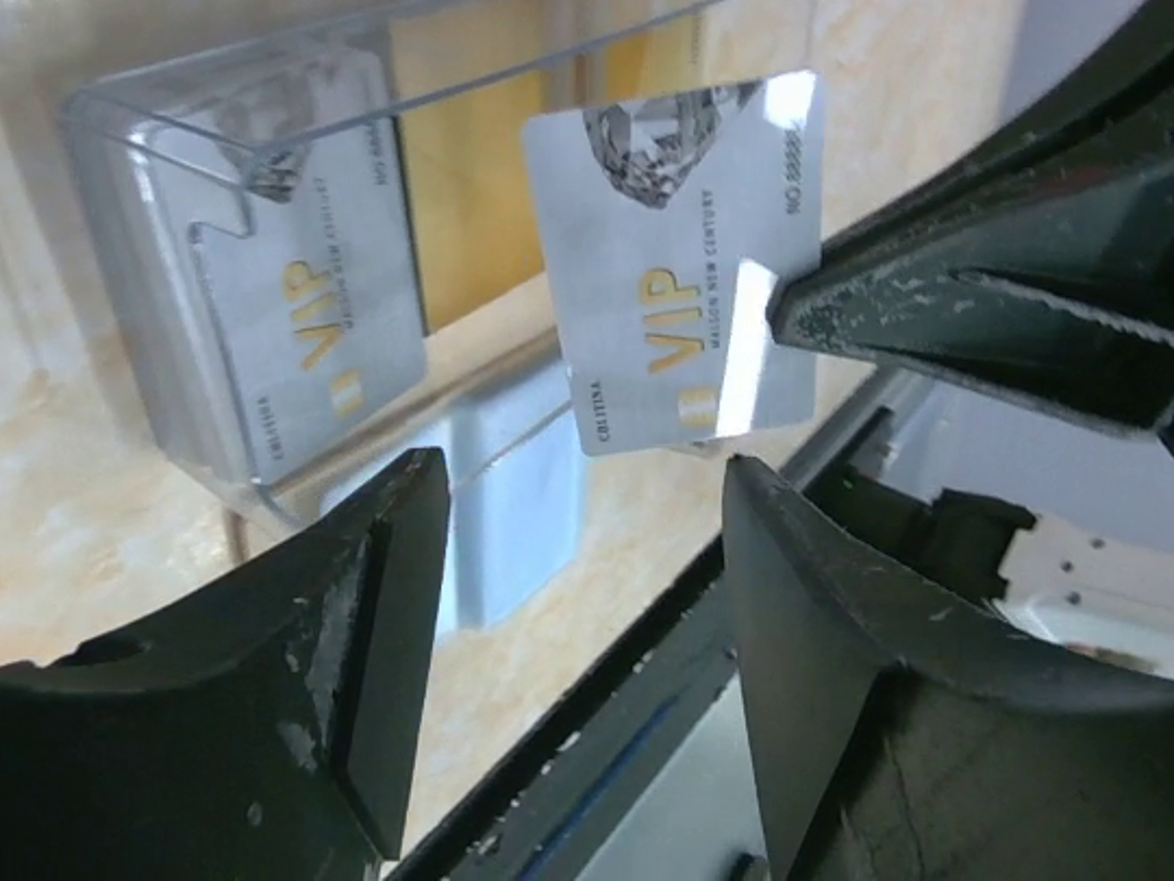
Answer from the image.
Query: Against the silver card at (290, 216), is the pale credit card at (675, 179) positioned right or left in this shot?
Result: Right.
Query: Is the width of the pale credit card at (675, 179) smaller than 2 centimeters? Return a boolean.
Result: False
